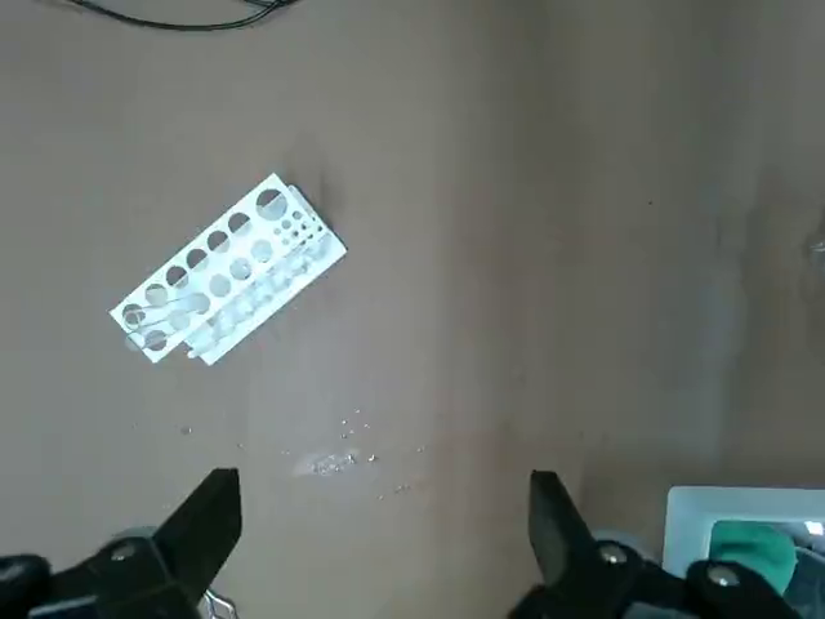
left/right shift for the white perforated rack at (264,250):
14.7cm left
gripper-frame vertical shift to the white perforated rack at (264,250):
7.2cm up
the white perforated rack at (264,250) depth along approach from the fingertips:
35.2cm
